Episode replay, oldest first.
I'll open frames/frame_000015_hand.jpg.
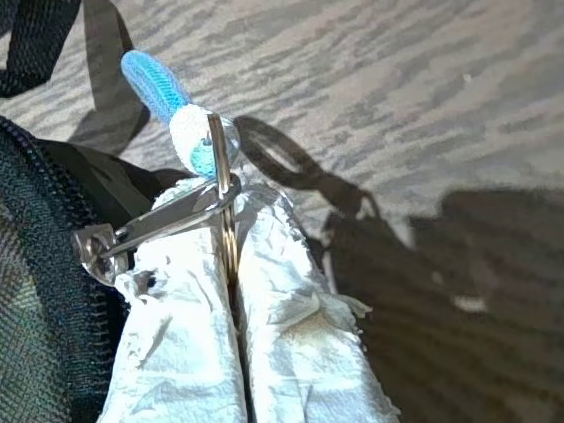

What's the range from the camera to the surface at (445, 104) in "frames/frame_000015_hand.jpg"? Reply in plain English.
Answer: Around 31.2 centimetres.
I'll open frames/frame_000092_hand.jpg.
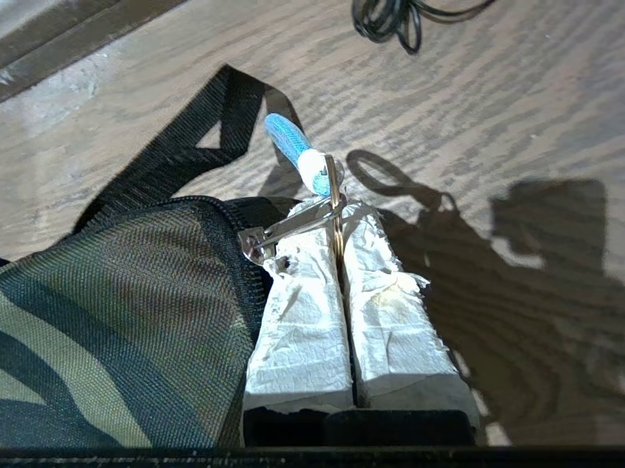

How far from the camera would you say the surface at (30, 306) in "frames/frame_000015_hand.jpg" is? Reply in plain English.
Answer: Somewhere near 14.2 centimetres.
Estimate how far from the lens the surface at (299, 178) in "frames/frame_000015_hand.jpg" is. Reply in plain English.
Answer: Roughly 30.9 centimetres from the viewpoint.
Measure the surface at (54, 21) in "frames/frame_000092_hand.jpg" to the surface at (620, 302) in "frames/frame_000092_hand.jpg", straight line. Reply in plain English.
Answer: The distance is about 44.3 centimetres.
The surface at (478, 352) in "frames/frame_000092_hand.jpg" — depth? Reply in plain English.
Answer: About 28.7 centimetres from the camera.
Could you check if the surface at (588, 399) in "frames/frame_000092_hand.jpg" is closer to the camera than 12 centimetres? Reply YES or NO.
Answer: NO
